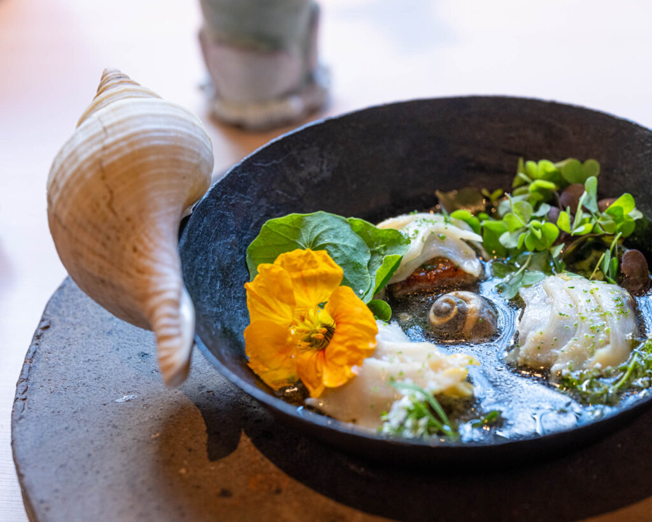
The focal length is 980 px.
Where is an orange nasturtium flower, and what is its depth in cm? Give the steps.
Pixel: (305, 324)
Endpoints: (281, 254), (329, 386)
Apparent size = √((329 − 281)² + (386 − 254)²) = 140 px
True size ≈ 5.1 cm
Depth = focal length × true size ÷ apparent size = 980 × 5.1 ÷ 140 = 35.7 cm
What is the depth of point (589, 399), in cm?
34.9
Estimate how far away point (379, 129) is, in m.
0.467
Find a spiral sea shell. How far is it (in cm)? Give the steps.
Pixel: (131, 210)
Endpoints: (118, 72), (167, 382)
Apparent size = √((167 − 118)² + (382 − 72)²) = 314 px
True size ≈ 10.9 cm
Depth = focal length × true size ÷ apparent size = 980 × 10.9 ÷ 314 = 34.0 cm
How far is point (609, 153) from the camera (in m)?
0.445
